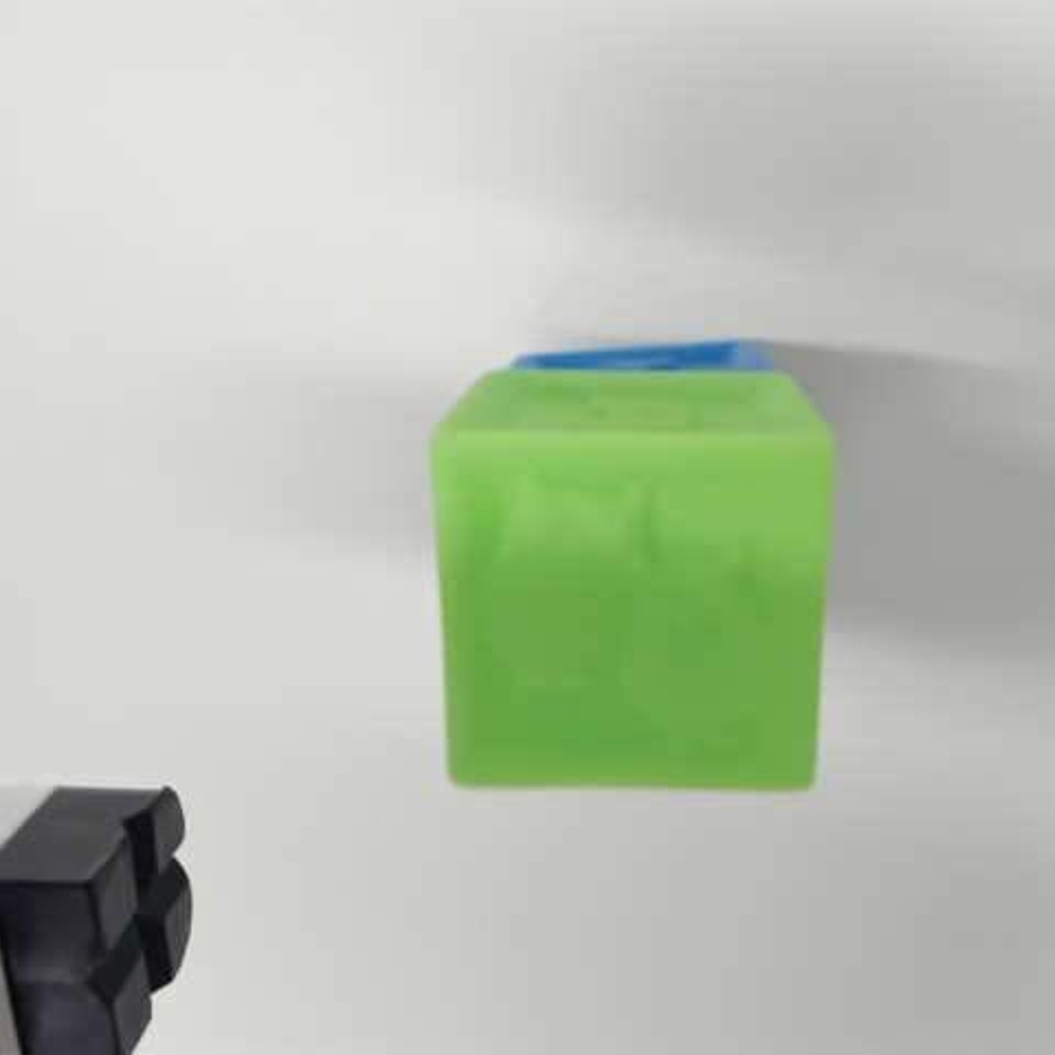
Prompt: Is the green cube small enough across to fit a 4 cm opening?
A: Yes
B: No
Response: B

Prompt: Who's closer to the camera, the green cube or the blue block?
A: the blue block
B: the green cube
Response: B

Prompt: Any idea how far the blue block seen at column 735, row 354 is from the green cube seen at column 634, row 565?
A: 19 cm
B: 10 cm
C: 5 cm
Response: B

